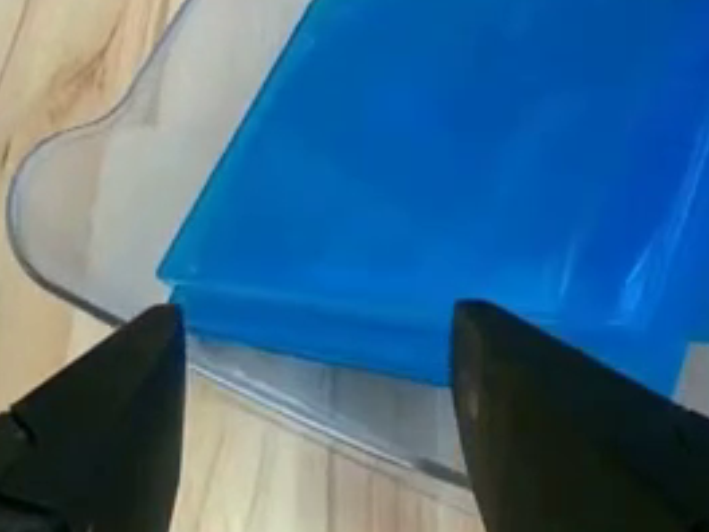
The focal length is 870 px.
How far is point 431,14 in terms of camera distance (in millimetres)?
267

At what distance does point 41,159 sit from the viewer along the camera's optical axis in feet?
1.14

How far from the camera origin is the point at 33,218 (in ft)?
1.10

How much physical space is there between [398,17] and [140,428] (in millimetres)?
220

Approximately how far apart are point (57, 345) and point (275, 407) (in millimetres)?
86

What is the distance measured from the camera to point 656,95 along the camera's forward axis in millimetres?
202

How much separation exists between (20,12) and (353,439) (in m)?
0.25

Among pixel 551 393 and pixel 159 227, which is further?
pixel 159 227

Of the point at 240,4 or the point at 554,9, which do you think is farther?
the point at 240,4

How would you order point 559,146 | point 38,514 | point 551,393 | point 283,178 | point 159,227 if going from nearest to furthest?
point 38,514 → point 551,393 → point 559,146 → point 283,178 → point 159,227

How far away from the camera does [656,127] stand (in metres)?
0.20

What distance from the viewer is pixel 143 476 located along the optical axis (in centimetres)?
8.2

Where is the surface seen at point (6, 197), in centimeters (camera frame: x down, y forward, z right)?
(-2.8, 34.2, -14.3)

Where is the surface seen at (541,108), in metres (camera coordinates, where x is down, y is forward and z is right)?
(-0.039, 0.221, 0.046)

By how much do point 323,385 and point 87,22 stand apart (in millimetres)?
202

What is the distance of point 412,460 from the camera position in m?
0.28

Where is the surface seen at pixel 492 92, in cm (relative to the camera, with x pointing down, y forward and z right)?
(-4.6, 23.4, 3.6)

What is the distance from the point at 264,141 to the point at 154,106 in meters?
0.10

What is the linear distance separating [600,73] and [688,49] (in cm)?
2.0

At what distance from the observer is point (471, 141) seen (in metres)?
0.23

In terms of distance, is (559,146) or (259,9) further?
(259,9)

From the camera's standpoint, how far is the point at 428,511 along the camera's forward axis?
0.28m

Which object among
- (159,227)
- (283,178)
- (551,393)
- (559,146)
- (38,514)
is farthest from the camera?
(159,227)
